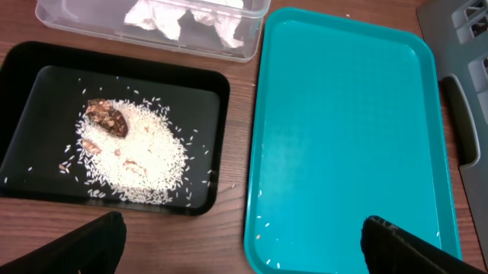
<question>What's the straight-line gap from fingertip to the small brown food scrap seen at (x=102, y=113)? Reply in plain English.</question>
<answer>Straight-line range from the fingertips to the small brown food scrap seen at (x=102, y=113): 28.0 centimeters.</answer>
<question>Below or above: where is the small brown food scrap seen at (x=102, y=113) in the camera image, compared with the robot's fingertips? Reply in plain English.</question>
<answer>The small brown food scrap seen at (x=102, y=113) appears above the robot's fingertips in the camera image.</answer>
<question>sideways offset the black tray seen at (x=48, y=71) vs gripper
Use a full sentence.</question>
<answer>The left/right gap between the gripper fingers and the black tray seen at (x=48, y=71) measures 26.3 centimeters left.</answer>
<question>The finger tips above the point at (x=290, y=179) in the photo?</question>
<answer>No.</answer>
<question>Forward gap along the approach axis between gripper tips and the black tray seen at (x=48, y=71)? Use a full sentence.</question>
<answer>To be level with the black tray seen at (x=48, y=71), the gripper must still advance 26.2 centimeters.</answer>
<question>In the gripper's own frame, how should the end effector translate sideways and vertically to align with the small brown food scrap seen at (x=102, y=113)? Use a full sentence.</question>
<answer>The in-plane displacement from the gripper axis to the small brown food scrap seen at (x=102, y=113) amounts to 17.6 centimeters left and 3.5 centimeters down.</answer>
